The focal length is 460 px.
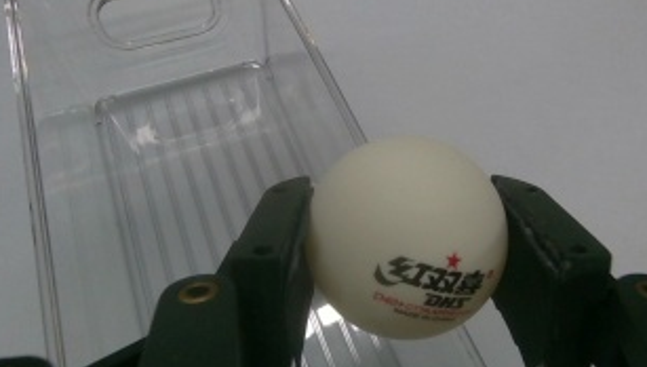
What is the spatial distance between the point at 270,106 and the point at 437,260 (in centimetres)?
19.5

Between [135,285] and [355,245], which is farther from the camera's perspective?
[135,285]

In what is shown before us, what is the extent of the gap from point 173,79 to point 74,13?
2.31 inches

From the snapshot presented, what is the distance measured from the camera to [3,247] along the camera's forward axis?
0.21m

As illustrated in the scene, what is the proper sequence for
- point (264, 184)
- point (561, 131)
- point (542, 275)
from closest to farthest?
1. point (542, 275)
2. point (264, 184)
3. point (561, 131)

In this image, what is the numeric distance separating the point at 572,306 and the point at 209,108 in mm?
217

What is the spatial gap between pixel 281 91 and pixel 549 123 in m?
0.15

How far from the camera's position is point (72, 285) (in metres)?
0.20

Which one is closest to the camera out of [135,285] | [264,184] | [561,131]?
[135,285]

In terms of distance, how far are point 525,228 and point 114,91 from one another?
0.23m

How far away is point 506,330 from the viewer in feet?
0.63

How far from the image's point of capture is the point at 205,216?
0.22 metres

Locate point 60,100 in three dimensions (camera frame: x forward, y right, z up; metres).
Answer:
(0.239, -0.132, 0.042)

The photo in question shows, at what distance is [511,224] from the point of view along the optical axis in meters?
0.07

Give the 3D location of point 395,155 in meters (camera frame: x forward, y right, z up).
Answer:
(0.076, 0.012, 0.005)

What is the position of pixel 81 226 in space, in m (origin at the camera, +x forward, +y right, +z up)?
(0.213, -0.109, -0.019)

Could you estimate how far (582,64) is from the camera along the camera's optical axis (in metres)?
0.27

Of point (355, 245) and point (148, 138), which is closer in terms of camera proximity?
point (355, 245)

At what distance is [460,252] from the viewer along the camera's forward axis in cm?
6.7

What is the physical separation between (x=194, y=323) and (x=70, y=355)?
16.1 centimetres

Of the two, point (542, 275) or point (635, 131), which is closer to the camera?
point (542, 275)

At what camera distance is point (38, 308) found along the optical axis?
0.650 feet

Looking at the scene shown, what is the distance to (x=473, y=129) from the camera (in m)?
0.25
